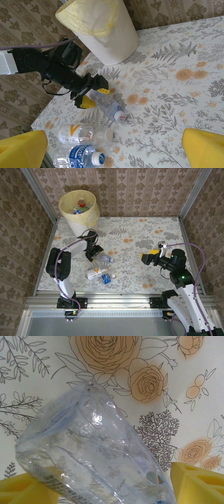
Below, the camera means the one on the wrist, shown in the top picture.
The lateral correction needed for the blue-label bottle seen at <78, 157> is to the left.
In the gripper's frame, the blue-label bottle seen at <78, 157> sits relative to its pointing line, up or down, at 0.242 metres down.
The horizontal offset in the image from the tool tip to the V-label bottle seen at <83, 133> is 0.084 metres to the left.
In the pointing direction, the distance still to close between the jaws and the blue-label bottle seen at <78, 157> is 0.165 metres.
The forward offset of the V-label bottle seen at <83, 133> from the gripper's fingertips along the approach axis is 0.227 metres.
